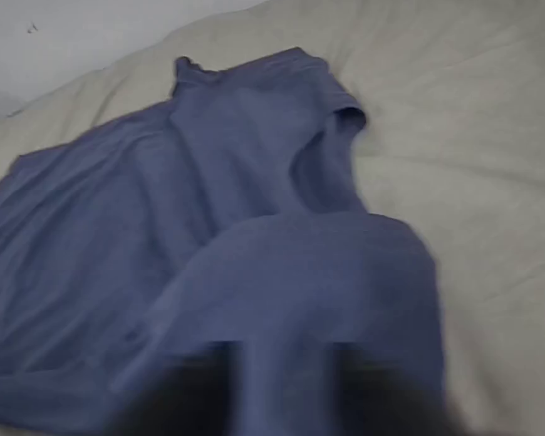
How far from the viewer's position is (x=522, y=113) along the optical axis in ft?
0.88

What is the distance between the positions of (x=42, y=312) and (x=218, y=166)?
0.732ft

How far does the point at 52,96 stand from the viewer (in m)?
1.01

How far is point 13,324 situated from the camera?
0.926 feet

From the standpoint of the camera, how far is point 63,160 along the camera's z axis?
0.49 meters

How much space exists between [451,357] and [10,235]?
49.3 centimetres

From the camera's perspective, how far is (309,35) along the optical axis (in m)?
0.56

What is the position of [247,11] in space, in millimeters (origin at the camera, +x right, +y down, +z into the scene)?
(-73, -575, 885)

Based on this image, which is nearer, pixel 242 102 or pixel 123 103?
pixel 242 102

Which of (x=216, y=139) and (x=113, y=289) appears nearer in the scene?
(x=113, y=289)

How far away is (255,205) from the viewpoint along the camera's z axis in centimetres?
28.8

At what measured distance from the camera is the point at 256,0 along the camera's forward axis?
0.99 metres

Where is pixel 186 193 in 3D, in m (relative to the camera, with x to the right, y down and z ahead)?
(-0.080, -0.022, 0.327)

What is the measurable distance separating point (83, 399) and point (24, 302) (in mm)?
149

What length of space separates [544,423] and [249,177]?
28.1cm

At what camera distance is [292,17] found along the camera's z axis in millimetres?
689

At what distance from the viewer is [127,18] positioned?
1.01m

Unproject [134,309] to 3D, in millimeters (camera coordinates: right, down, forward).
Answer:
(-107, 73, 260)

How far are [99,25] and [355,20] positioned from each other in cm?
94.4

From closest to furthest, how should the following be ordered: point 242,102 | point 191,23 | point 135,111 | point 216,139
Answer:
point 216,139
point 242,102
point 135,111
point 191,23

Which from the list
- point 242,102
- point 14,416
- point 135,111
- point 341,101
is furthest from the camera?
point 135,111

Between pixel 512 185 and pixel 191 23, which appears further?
pixel 191 23

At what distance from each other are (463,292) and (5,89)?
5.524 feet
